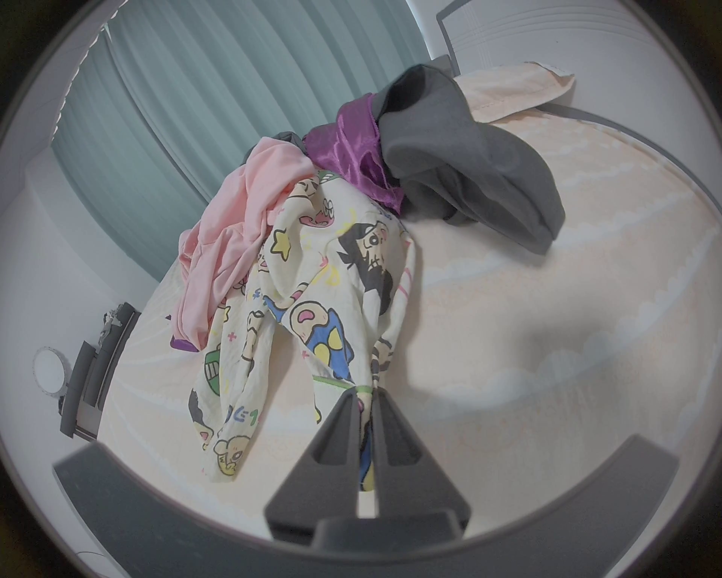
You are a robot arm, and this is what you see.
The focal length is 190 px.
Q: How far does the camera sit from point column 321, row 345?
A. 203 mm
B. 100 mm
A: B. 100 mm
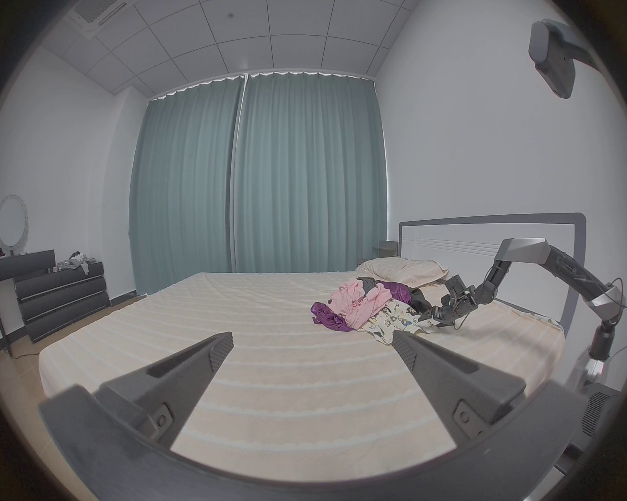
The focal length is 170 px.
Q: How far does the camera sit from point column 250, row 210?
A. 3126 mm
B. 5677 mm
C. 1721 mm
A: C. 1721 mm
